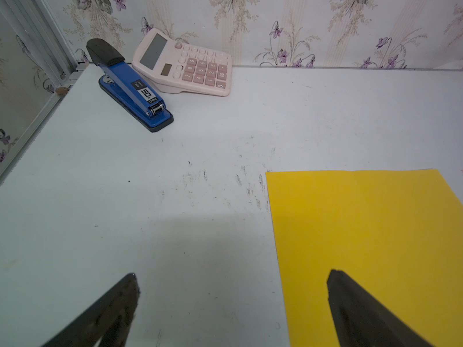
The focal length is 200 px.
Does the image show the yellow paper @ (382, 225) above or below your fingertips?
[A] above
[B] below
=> [A] above
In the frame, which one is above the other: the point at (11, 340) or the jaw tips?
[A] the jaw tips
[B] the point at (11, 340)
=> [A] the jaw tips
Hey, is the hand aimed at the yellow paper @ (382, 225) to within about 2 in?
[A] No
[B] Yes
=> [A] No
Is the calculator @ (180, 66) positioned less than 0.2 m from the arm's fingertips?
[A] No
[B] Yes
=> [A] No
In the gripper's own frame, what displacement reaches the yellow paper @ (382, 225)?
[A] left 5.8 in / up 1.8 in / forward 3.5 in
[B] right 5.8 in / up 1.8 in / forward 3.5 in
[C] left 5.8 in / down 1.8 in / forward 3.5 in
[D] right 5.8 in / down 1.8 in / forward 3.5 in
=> [D] right 5.8 in / down 1.8 in / forward 3.5 in
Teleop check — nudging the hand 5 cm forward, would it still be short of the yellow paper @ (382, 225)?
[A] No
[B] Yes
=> [B] Yes
